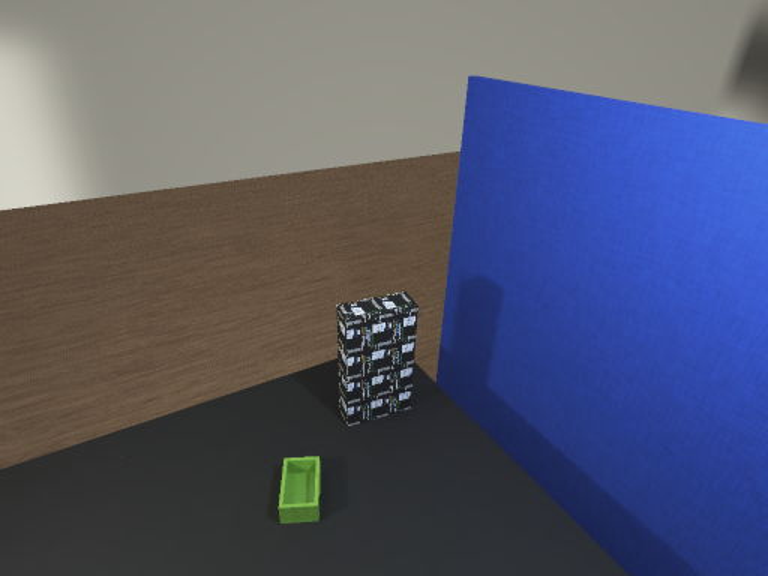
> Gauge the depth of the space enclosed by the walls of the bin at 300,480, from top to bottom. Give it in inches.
1.2
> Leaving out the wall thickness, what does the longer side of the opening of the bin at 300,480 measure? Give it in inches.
3.2
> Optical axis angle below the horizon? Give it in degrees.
30
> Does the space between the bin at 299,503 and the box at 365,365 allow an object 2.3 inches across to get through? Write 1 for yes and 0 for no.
1
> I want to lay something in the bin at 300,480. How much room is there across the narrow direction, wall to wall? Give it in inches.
1.8
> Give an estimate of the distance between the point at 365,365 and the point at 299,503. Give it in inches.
9.6
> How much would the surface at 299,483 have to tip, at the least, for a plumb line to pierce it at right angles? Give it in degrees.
0
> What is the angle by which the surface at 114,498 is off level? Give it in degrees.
0
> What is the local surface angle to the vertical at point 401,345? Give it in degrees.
0
